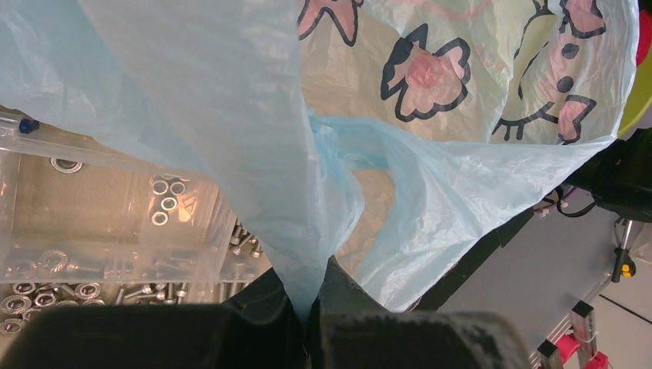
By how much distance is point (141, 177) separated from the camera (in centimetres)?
19.6

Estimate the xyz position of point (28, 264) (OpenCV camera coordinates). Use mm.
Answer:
(-166, 42, 180)

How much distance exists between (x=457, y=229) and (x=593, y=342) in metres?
0.891

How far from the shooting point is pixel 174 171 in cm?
20.0

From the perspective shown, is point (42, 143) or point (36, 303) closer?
point (42, 143)

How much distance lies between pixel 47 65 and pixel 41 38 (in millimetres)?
11

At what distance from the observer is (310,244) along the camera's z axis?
0.098 meters

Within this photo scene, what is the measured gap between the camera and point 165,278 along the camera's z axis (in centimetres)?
22.1

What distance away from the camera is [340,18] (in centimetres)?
19.8

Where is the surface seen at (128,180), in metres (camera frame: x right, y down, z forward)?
(-0.120, -0.004, 0.193)

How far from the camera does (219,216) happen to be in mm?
226

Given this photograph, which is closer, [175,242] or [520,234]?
[175,242]

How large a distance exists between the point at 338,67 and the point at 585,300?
821mm

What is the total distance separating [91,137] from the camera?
17.2cm

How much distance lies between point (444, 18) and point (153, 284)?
0.263 metres

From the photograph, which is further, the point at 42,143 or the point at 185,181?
the point at 185,181

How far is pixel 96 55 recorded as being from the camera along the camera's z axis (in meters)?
0.146

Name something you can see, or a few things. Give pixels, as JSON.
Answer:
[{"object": "film", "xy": [430, 114]}]
